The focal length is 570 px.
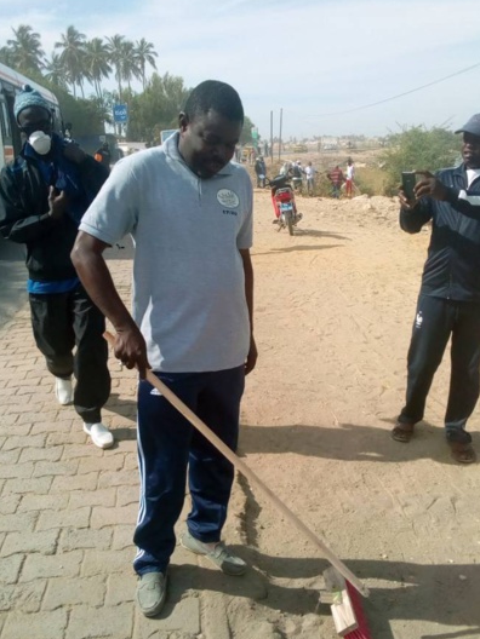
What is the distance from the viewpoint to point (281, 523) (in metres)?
3.12

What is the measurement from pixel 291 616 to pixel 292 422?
1.84 metres

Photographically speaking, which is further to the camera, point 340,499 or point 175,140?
point 340,499

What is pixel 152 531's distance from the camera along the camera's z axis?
2.47 m

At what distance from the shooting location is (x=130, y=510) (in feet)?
10.1

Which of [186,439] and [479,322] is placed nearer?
[186,439]

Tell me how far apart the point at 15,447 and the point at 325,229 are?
11416mm

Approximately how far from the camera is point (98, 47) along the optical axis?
7398 centimetres

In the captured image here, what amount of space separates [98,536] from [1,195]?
2.08 m

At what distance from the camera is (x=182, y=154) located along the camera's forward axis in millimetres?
2185

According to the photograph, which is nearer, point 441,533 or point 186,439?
point 186,439

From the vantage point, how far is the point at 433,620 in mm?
2498

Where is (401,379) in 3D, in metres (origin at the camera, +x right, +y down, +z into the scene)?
(1.43, 0.53, 5.04)

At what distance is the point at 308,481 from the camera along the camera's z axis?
350 cm

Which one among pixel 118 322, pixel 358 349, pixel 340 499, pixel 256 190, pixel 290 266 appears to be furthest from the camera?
pixel 256 190

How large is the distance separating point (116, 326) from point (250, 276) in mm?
781

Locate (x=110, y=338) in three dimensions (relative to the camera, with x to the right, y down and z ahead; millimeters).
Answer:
(-582, 85, 2540)

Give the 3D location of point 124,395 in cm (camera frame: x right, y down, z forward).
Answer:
(-94, 62, 458)

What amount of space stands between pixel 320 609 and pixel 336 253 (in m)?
8.94

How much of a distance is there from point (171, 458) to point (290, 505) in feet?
3.80

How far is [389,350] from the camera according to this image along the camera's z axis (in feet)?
18.8

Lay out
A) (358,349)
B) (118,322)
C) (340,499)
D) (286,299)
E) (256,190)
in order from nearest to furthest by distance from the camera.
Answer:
(118,322) → (340,499) → (358,349) → (286,299) → (256,190)

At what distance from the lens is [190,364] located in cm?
226
